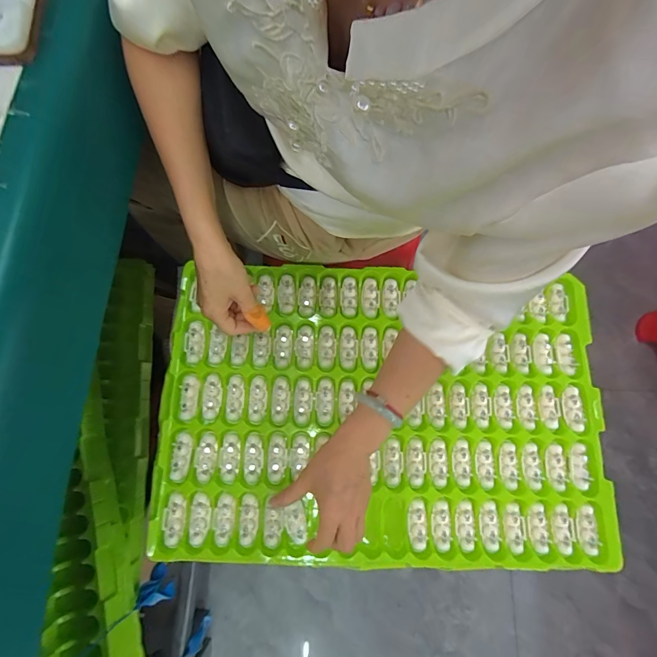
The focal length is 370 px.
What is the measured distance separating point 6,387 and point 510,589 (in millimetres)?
1188

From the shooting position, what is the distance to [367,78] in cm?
18.2

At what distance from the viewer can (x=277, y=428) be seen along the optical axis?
1.624 feet

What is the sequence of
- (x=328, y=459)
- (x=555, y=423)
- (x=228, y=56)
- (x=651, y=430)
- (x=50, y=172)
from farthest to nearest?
(x=651, y=430) > (x=555, y=423) > (x=328, y=459) > (x=50, y=172) > (x=228, y=56)

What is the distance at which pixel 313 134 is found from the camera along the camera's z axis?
280mm

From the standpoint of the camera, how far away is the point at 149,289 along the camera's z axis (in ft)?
2.056

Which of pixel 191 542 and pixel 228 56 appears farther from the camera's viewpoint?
pixel 191 542

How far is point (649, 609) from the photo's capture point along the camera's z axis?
95.4cm

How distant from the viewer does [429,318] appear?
0.388 m

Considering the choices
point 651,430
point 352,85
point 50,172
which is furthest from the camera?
point 651,430

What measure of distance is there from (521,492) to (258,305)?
0.416m

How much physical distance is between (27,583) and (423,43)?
1.380ft

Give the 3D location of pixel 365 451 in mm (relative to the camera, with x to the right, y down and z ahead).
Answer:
(41, 135, 405)

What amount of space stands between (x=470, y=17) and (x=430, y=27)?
16mm

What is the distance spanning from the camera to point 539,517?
48.1cm

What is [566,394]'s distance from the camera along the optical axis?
515 mm

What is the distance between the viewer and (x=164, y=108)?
34.4cm

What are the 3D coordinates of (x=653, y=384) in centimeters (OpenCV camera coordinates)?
(97.9, 16.7, 110.8)

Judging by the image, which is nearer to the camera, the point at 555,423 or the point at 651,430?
the point at 555,423

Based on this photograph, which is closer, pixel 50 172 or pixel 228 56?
pixel 228 56

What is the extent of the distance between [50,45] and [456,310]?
1.418ft

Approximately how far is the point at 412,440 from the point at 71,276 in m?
0.432

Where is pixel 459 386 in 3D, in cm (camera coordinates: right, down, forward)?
(18.4, 8.2, 51.7)
